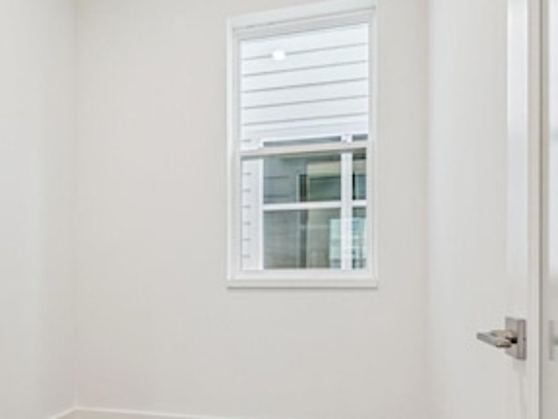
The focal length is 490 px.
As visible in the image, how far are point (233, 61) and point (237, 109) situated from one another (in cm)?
29

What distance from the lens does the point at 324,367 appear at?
8.88 ft

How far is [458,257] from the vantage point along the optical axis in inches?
78.1

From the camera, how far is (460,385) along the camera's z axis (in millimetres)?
1847

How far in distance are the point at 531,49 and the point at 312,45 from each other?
2.35m

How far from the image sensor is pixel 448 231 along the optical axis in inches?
85.8

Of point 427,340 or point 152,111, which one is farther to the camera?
point 152,111

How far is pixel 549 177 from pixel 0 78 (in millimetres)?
2585

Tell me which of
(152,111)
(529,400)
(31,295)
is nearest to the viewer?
(529,400)

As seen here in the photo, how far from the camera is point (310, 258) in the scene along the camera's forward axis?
9.66 ft

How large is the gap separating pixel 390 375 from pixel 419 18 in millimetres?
1932

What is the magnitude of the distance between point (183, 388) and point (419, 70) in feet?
7.33

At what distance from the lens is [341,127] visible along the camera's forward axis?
3.04 metres

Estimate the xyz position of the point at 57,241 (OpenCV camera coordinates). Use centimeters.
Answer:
(-138, 21, 287)

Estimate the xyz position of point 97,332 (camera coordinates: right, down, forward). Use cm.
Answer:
(-118, 80, 293)

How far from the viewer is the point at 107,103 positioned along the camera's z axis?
3.16 meters

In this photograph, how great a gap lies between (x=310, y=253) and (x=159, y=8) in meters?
1.79

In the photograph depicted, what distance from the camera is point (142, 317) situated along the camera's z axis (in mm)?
2911

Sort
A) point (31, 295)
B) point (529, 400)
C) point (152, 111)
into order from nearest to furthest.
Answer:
1. point (529, 400)
2. point (31, 295)
3. point (152, 111)

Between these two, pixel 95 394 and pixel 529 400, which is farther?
pixel 95 394

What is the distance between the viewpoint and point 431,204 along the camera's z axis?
2645mm

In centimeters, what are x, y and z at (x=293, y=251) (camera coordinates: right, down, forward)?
(7, 28, 298)
